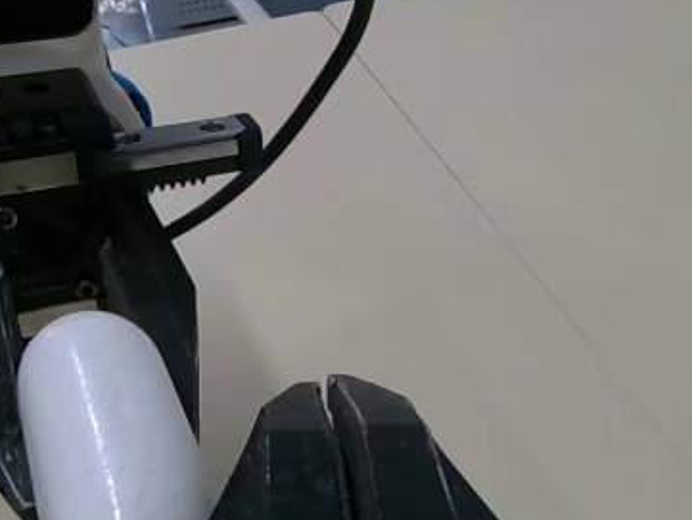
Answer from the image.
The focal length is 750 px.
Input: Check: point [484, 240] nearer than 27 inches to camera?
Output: Yes.
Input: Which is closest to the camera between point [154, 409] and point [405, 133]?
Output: point [154, 409]
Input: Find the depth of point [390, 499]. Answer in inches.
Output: 2.6
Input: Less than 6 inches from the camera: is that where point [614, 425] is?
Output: No.
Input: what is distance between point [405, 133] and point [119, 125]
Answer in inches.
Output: 14.6
